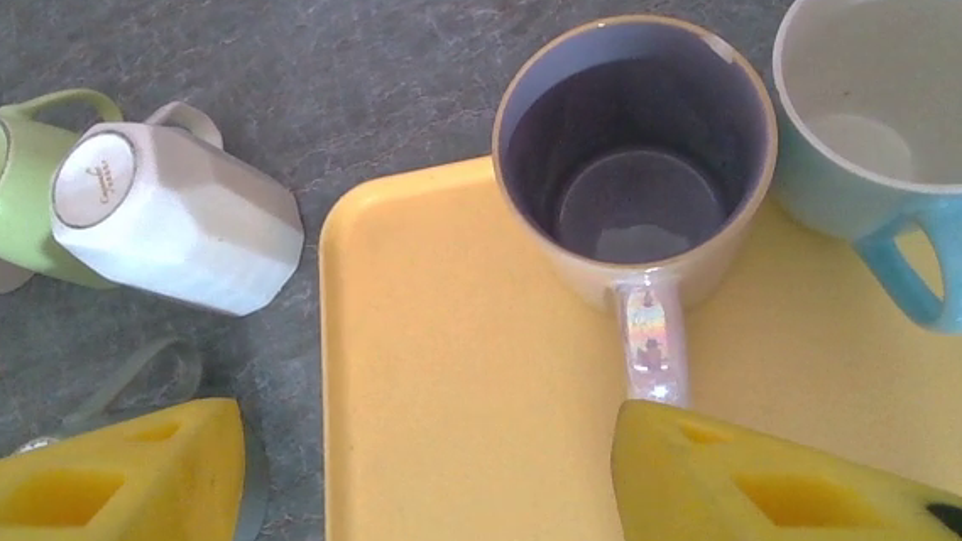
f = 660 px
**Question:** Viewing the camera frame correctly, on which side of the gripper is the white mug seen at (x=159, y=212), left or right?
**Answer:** left

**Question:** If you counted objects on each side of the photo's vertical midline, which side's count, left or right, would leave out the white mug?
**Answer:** right

